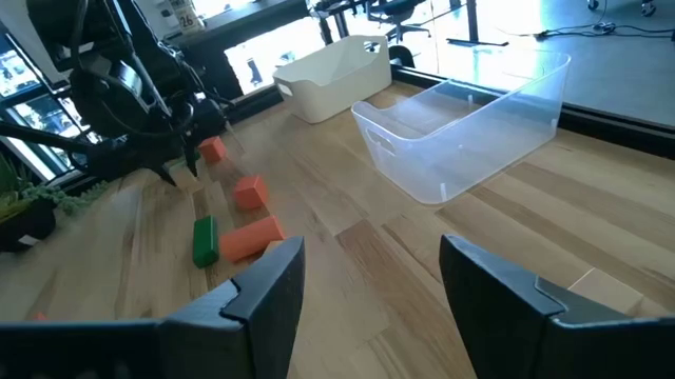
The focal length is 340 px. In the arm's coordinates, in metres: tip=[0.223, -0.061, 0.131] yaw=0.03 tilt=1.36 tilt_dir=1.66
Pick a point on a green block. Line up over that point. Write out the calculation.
Green block: pixel (205, 242)
Where the gripper would land: below the picture
Error right in the picture ≈ -0.209 m
Error up in the picture ≈ 0.202 m
Picture right, in the arm's axes = (cos(yaw), sin(yaw)) = (cos(0.03), sin(0.03)) = (1.000, 0.030)
Picture up, in the arm's axes = (-sin(yaw), cos(yaw)) = (-0.030, 1.000)
Move = error right × picture right + error up × picture up = -0.209 × (1.000, 0.030) + 0.202 × (-0.030, 1.000) = (-0.215, 0.196) m
New position = tip + move = (0.223, -0.061) + (-0.215, 0.196) = (0.008, 0.135) m
Length of the move = √((-0.215)² + 0.196²) = 0.291 m
Lined up to begin with (within 0.02 m)? 0.291 ≥ 0.02, so no
